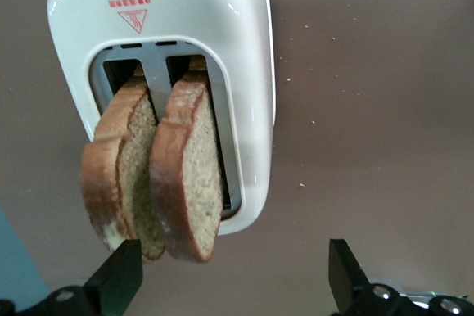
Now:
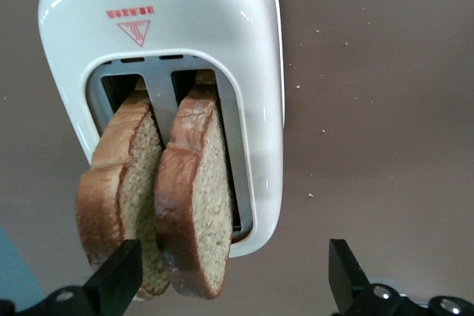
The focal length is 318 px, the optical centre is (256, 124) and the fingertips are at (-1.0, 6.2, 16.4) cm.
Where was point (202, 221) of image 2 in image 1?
[192, 188]
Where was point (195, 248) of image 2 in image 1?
[185, 209]
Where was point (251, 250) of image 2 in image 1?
[240, 227]
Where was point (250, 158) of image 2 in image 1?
[238, 138]
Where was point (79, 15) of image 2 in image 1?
[84, 5]
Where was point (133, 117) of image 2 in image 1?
[131, 97]
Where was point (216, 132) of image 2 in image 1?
[206, 112]
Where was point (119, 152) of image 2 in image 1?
[118, 127]
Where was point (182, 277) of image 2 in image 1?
[173, 237]
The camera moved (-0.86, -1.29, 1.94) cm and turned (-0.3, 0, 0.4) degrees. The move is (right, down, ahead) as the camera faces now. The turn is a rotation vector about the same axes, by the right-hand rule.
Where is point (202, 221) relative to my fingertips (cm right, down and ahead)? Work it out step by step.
In image 1: (192, 188)
Lens distortion: small
Without the rotation = (192, 188) rotated by (0.3, 0, -0.4) degrees = (193, 187)
Parallax in y = 187 - 221 = -34 px
Pixels from centre = 187 - 124 = 63 px
Depth = (focal length × move down - pixels from centre × move ahead) / parallax = (318 × (-1.29) - 63 × 1.94) / (-34) = (-410.22 - 122.22) / (-34) = -532.44 / (-34) = 15.7 cm
Right of the camera = (x - centre x) × depth / focal length = (202 - 256) × 15.7 / 318 = -2.7 cm
Down from the camera = (y - centre y) × depth / focal length = (221 - 124) × 15.7 / 318 = 4.8 cm
Offset = (right, down, depth) - fingertips = (-2.7, 4.8, 15.7) - (-1.0, 6.2, 16.4) = (-1.7, -1.4, -0.7) cm
Is that point where the fingertips would close? maybe
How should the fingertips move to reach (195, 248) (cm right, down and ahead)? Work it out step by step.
In image 1: (185, 209)
Lens distortion: small
Without the rotation = (185, 209) rotated by (0.3, 0, -0.4) degrees = (186, 208)
Parallax in y = 208 - 248 = -40 px
Pixels from centre = 208 - 124 = 84 px
Depth = (focal length × move down - pixels from centre × move ahead) / parallax = (318 × (-1.29) - 84 × 1.94) / (-40) = (-410.22 - 162.96) / (-40) = -573.18 / (-40) = 14.3 cm
Right of the camera = (x - centre x) × depth / focal length = (195 - 256) × 14.3 / 318 = -2.7 cm
Down from the camera = (y - centre y) × depth / focal length = (248 - 124) × 14.3 / 318 = 5.6 cm
Offset = (right, down, depth) - fingertips = (-2.7, 5.6, 14.3) - (-1.0, 6.2, 16.4) = (-1.7, -0.6, -2.1) cm
Is that point where the fingertips would close? yes
